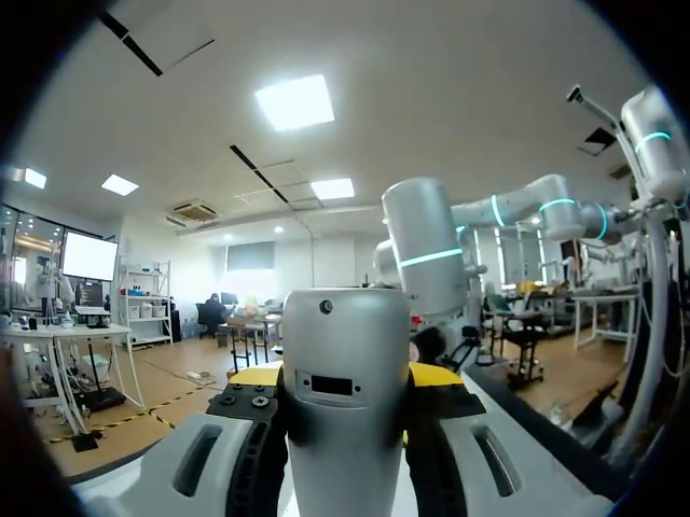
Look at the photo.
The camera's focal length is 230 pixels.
Q: Let me know the depth of the point at (280, 301). (Unit: centimetres) Just the number.
A: 493
Q: I want to know how far the point at (343, 154) is from the camera. (Unit: centimetres) Just the number.
A: 249
Q: Who is nearer to the camera, the point at (329, 155) or the point at (166, 271)?
A: point at (329, 155)
Q: Assess if the point at (320, 126) is at a larger distance from the camera than the point at (192, 211).
A: Nope.
Q: Next, the distance between the point at (280, 301) and the point at (192, 211). (Unit: centimetres) Just the number.
A: 272
Q: I want to know how far the point at (320, 126) is from the point at (166, 271). (Unit: centimetres) Just the number.
A: 442
Q: What distance is the point at (506, 274) from the camera at in centimetres? Just the number.
A: 404
Q: How far is the point at (329, 155) located from the point at (506, 274) in centimetres? Just the number.
A: 416
